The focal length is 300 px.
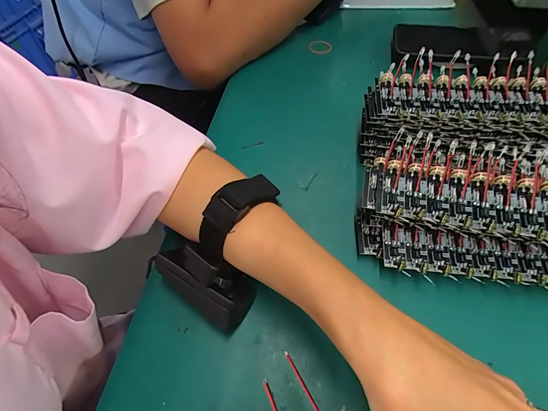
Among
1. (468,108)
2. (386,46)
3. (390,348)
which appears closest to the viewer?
(390,348)

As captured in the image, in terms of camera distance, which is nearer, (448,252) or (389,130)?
(448,252)

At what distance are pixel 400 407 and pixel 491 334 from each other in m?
0.12

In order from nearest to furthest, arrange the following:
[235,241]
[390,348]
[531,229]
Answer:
[390,348] → [235,241] → [531,229]

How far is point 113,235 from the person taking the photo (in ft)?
0.67

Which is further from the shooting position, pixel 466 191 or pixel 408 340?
pixel 466 191

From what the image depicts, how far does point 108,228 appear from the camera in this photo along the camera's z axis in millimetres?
200

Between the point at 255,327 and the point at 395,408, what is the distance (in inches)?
4.14

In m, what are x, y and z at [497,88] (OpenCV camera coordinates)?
(0.191, -0.100, 0.255)

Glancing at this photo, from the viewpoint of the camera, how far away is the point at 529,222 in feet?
0.69

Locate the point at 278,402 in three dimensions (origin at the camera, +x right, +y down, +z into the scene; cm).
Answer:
(0.3, 12.2, 18.6)

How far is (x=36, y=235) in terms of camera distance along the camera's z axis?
0.21 metres

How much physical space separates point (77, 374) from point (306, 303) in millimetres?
188

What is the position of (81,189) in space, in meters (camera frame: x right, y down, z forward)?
(-0.118, -0.010, 0.183)

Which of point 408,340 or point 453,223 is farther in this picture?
point 453,223

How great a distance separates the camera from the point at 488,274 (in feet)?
0.70

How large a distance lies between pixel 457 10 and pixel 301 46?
28.6 cm

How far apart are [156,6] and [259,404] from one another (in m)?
0.41

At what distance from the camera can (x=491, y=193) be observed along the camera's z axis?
22.0 centimetres

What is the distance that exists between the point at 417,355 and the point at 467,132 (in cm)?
20.6

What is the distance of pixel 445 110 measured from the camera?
243mm

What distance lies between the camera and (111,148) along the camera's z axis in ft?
0.62

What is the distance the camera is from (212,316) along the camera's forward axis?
7.97 inches
